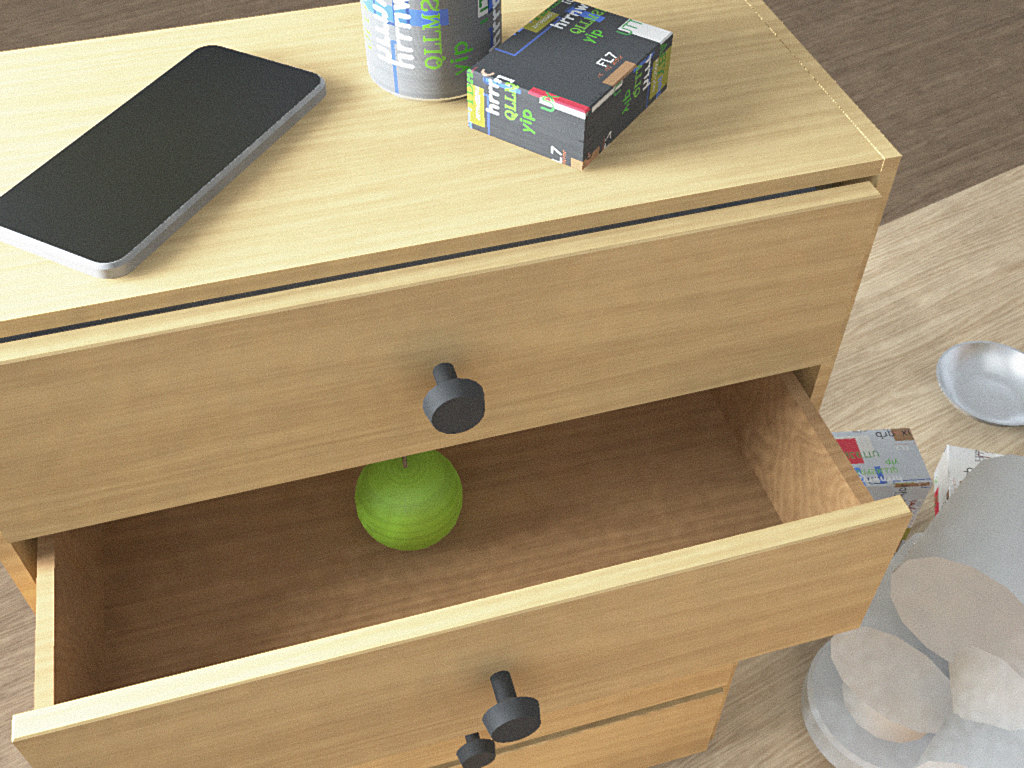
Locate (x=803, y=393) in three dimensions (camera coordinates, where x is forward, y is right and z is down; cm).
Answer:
(58.6, 16.1, 0.5)

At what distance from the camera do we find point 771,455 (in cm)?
62.9

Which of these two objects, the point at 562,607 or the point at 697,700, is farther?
the point at 697,700

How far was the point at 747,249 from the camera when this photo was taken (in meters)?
0.477

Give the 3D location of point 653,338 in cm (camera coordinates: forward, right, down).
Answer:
(50.3, 6.7, -2.2)

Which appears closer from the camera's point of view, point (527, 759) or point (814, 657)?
point (527, 759)

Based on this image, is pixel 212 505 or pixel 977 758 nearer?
pixel 212 505

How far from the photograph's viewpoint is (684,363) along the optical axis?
523 millimetres

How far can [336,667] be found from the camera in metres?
0.460

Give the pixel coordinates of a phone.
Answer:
(155, 160)

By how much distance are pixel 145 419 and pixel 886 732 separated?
0.696 metres

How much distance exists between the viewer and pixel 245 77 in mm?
508

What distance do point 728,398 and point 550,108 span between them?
28.0 centimetres

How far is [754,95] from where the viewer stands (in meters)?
0.512

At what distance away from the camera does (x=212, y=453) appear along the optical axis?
47.5 centimetres

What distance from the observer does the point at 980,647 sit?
0.717 m

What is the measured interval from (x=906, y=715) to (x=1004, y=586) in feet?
0.644

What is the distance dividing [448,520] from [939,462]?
707mm
